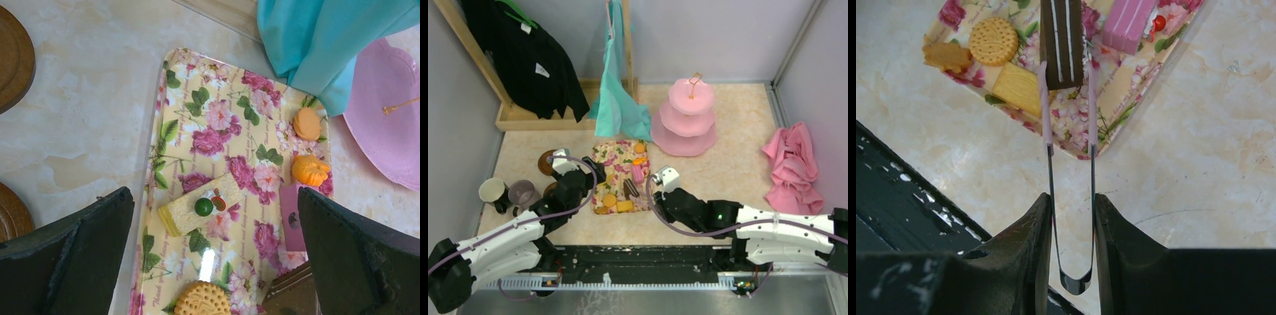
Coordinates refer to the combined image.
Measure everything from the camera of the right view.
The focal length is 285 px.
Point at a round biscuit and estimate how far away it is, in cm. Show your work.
Pixel: (993, 41)
Edges: (969, 35), (1017, 47)
Apparent size = √((1017 − 969)² + (47 − 35)²) = 49 px
Real size ≈ 5.0 cm
Distance from the camera = focal length × real size ÷ apparent size = 285 × 5.0 ÷ 49 = 29.1 cm
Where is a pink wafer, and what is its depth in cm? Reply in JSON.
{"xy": [1125, 26], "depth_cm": 24.3}
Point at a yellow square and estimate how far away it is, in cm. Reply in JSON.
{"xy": [1017, 87], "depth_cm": 26.8}
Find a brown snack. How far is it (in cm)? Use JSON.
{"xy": [1061, 43], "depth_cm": 17.8}
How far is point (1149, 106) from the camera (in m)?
0.267
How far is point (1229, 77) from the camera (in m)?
0.262
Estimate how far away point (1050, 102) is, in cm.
27.2
